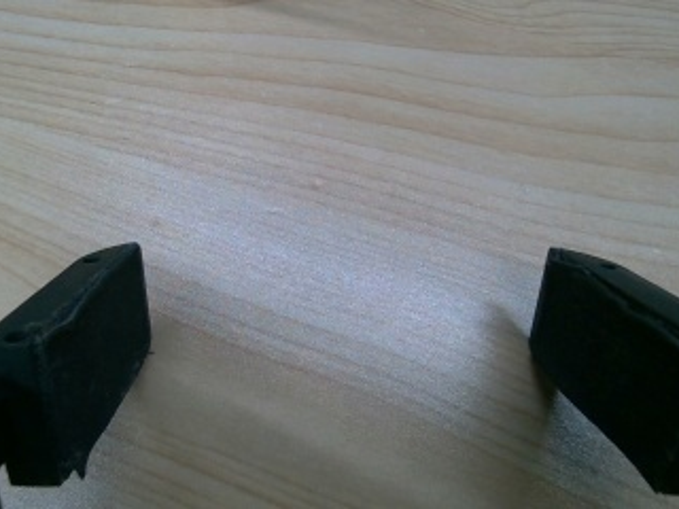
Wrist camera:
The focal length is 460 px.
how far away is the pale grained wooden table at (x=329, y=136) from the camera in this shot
125 millimeters
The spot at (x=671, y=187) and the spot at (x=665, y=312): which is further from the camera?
the spot at (x=671, y=187)
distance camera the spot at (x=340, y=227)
113 millimeters
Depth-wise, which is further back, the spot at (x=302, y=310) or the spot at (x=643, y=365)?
the spot at (x=302, y=310)
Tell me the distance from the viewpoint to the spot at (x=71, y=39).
136 millimeters
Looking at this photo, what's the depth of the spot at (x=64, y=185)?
113 millimeters
